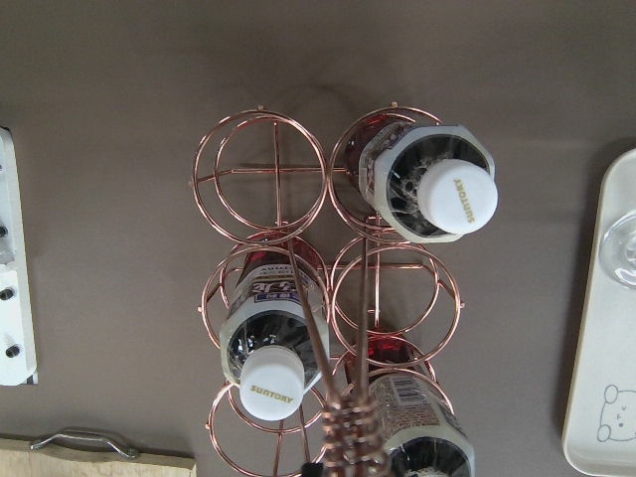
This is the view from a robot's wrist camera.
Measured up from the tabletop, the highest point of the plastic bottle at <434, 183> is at 0.212m.
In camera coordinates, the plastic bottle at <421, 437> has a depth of 0.262m.
